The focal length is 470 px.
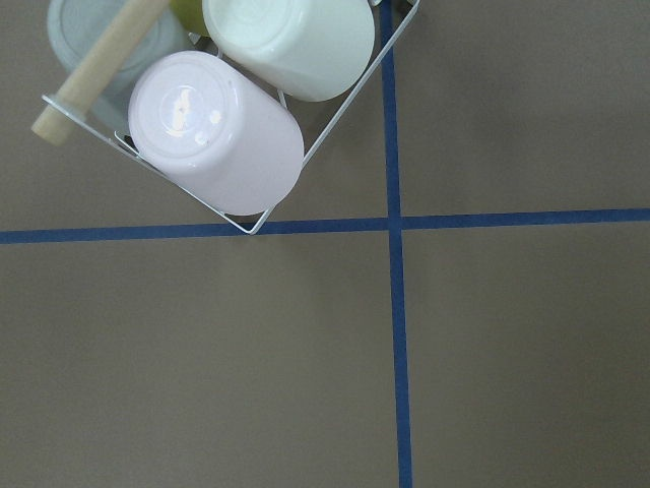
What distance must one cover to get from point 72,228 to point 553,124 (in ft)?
1.277

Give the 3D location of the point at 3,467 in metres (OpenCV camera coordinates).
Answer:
(-0.253, 0.173, 0.368)

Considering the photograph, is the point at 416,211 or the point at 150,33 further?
the point at 416,211

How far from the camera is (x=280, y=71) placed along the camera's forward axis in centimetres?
24.2

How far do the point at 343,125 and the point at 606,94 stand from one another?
0.208 m

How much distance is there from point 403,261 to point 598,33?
0.239 metres

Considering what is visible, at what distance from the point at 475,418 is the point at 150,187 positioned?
0.310m

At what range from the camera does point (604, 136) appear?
1.207ft

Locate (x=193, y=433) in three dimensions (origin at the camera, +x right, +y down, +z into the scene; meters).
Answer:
(-0.102, 0.144, 0.364)

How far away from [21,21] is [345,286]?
346 millimetres

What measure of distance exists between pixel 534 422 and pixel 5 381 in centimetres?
41.2

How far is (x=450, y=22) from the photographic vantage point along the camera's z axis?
0.378 metres

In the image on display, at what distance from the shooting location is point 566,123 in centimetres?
37.0

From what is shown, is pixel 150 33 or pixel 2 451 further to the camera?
pixel 2 451

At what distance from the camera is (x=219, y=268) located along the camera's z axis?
14.64 inches

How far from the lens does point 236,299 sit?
1.213 ft

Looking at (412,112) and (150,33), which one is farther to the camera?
(412,112)

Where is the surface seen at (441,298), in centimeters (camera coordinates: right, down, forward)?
(8.9, 4.0, 36.4)

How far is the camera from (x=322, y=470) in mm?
360

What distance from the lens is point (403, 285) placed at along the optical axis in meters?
0.366

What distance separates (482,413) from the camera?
0.358 metres
